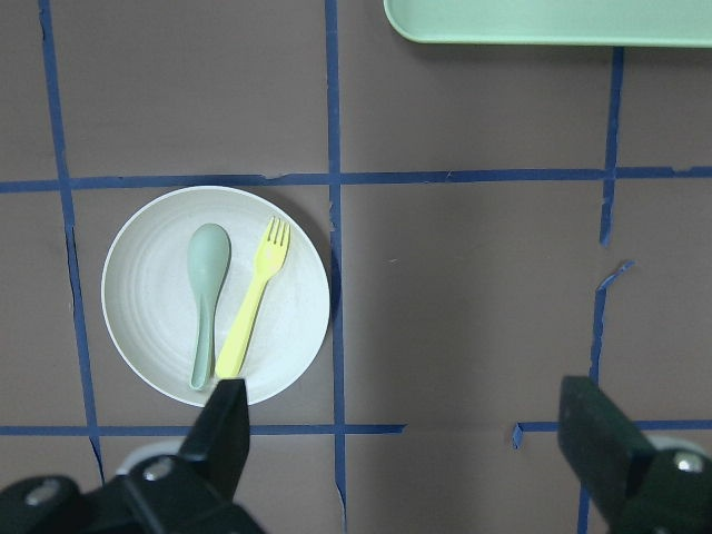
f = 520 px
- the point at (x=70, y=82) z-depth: 0.440 m.
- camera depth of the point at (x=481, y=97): 0.440 m.
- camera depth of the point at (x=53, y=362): 0.490 m.
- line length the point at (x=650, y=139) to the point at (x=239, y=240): 0.368 m.
